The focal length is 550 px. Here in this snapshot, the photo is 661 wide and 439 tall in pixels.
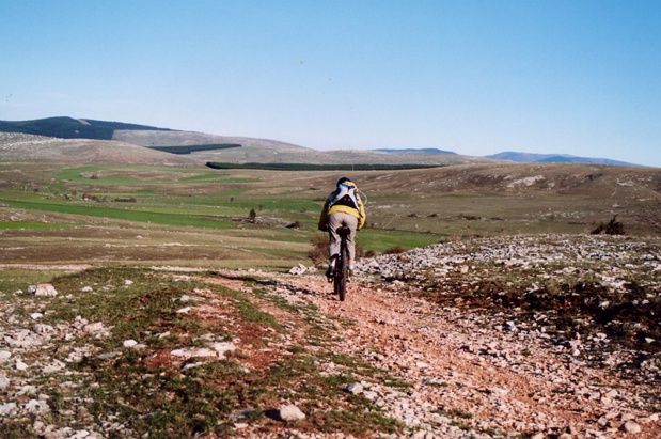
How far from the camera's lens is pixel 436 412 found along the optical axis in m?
7.35

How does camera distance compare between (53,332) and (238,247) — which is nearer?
(53,332)

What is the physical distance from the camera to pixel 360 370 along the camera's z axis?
8.91 metres

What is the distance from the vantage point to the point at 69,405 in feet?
22.1

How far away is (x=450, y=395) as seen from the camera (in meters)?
8.10

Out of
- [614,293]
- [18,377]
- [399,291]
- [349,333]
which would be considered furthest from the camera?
[399,291]

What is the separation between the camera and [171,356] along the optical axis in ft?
27.1

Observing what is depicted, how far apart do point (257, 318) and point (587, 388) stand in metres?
6.02

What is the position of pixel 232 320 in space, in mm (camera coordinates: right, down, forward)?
(-1861, 1921, 10398)

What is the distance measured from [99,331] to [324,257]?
37.2 metres

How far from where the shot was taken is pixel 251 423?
633 centimetres

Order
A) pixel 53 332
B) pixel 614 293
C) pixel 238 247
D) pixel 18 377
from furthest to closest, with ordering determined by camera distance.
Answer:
1. pixel 238 247
2. pixel 614 293
3. pixel 53 332
4. pixel 18 377

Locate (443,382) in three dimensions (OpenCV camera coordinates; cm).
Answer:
(178, 257, 863)

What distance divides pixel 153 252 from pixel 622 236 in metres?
34.7

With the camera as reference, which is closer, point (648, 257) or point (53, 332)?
point (53, 332)

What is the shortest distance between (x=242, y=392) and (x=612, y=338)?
28.2 feet

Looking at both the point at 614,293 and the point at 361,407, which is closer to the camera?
the point at 361,407

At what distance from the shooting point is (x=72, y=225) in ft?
235

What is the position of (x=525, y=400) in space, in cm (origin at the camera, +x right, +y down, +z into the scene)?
(298, 275, 836)

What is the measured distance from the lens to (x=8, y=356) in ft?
26.3

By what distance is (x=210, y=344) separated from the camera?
8.78 meters

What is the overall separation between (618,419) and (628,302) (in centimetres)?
660

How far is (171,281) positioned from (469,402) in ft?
29.9
